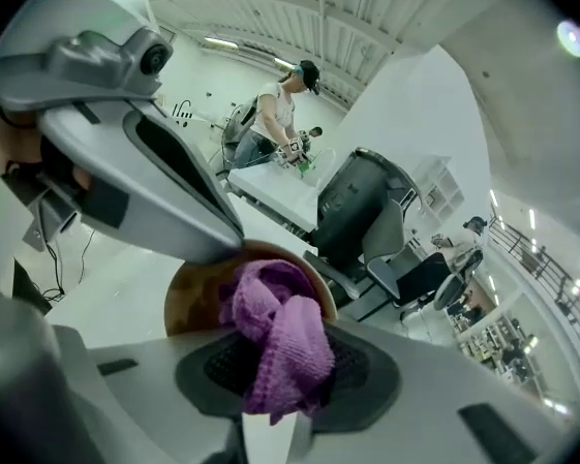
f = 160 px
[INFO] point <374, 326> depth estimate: 114.3 cm
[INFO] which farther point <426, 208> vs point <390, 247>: Point <426, 208>
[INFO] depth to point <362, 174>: 104.3 cm
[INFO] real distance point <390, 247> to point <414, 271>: 130.3 cm
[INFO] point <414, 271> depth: 154.8 cm
